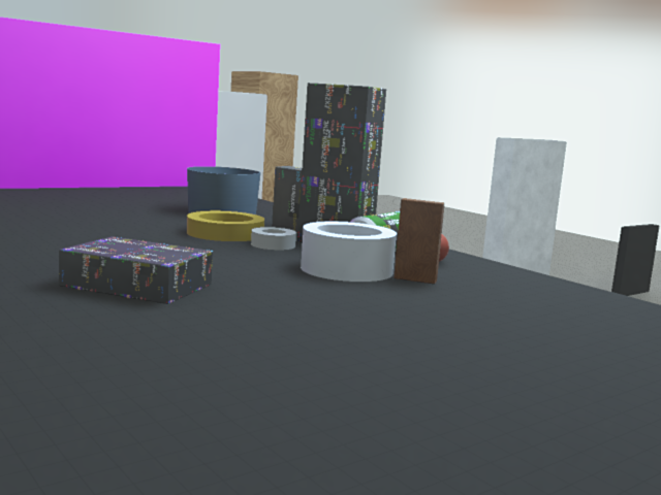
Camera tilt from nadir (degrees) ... 79
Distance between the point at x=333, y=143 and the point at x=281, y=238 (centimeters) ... 14.5
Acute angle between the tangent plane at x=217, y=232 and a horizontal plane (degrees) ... 90
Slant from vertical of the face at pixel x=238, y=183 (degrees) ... 3
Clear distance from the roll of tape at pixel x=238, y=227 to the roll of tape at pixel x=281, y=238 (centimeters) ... 1.0
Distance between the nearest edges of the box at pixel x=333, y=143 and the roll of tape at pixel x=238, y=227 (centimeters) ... 5.0
